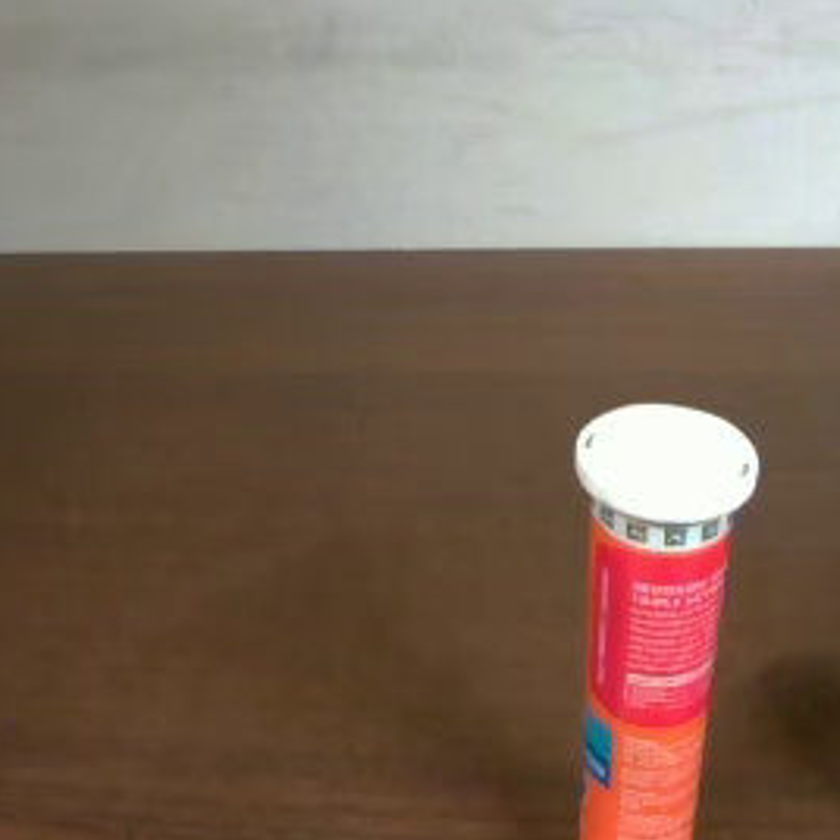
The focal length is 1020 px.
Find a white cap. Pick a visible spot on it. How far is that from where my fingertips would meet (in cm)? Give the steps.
Where the fingertips would meet: at (411, 741), depth ≈ 9.5 cm
White cap: at (662, 459), depth ≈ 18.8 cm
Forward = object depth - fingertip depth = 18.8 - 9.5 = 9.3 cm
Right of the fingertips ≈ 4.5 cm
Down from the fingertips ≈ -1.9 cm
Total distance = √(forward² + right² + down²) = √(9.3² + 4.5² + (-1.9)²) = 10.5 cm
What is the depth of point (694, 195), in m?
0.597
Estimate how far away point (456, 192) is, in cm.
61.7
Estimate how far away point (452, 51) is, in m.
0.575
